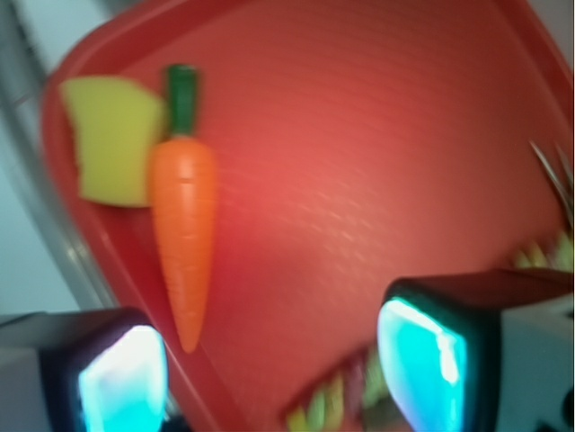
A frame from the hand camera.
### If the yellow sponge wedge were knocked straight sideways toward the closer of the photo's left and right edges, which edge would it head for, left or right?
left

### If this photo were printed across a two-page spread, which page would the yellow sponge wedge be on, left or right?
left

